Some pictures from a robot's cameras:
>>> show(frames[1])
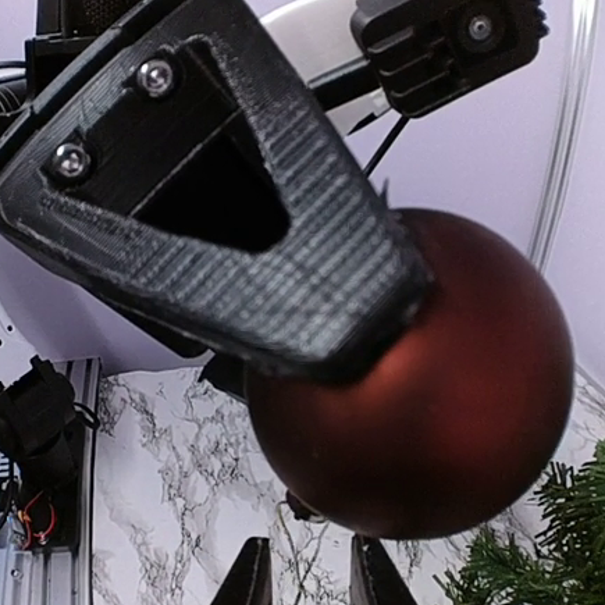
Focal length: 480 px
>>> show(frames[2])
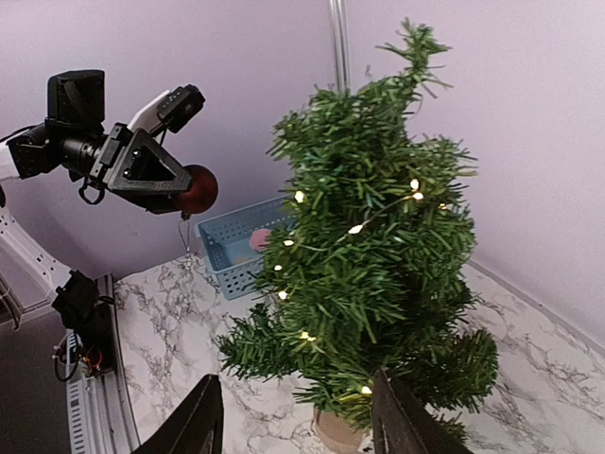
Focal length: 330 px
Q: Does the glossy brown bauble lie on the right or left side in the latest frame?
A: Left
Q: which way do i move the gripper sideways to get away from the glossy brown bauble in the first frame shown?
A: Left
